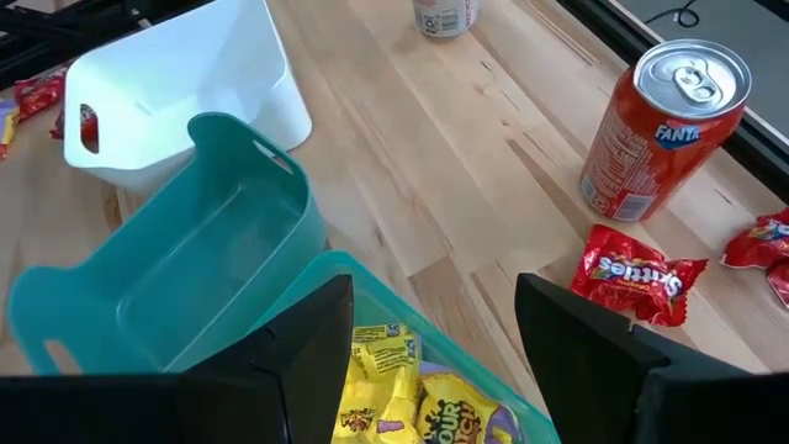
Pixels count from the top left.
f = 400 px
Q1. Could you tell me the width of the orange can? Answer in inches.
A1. about 2.7 inches

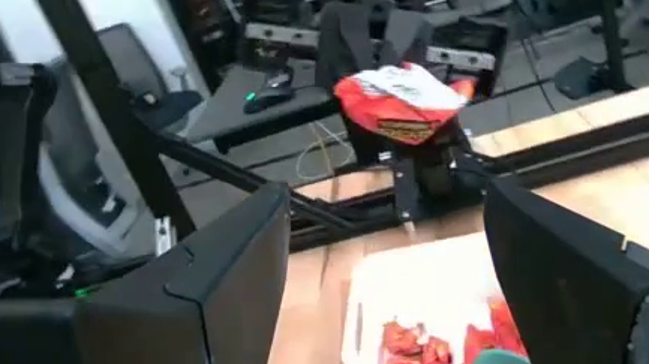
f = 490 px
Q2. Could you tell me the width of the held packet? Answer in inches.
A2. about 1.9 inches

